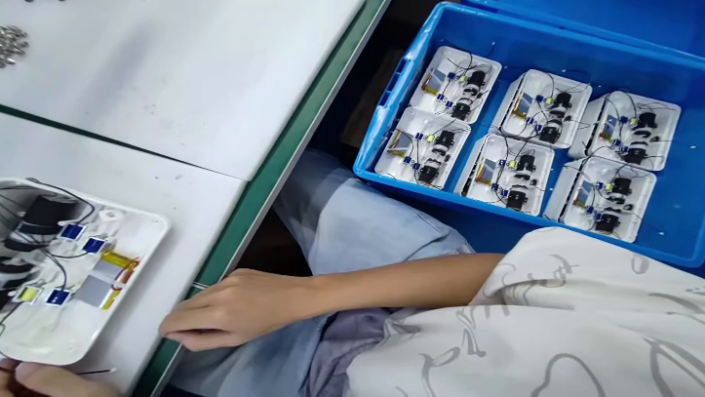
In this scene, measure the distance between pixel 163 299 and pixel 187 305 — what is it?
50 millimetres

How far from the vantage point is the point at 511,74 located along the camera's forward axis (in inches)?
22.58

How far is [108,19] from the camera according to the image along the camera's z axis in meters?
0.33

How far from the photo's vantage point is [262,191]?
33.5cm

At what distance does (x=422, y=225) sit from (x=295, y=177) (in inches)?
8.99

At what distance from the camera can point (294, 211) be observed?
20.29 inches

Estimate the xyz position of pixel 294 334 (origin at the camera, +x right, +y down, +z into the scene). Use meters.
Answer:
(-0.082, 0.260, 0.468)

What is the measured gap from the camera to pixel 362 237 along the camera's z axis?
44.9 cm

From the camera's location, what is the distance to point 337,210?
46.7 centimetres

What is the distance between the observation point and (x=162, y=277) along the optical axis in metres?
0.32

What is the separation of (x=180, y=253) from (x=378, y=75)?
61.7 centimetres

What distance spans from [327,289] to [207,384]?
0.33 metres

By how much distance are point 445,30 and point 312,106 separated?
415 mm

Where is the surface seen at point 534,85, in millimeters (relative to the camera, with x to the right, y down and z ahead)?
(360, -296, 558)

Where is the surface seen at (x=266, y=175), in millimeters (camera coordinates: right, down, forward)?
(-91, -33, 333)

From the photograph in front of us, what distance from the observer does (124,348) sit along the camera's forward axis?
321mm

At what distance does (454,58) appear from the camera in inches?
22.63
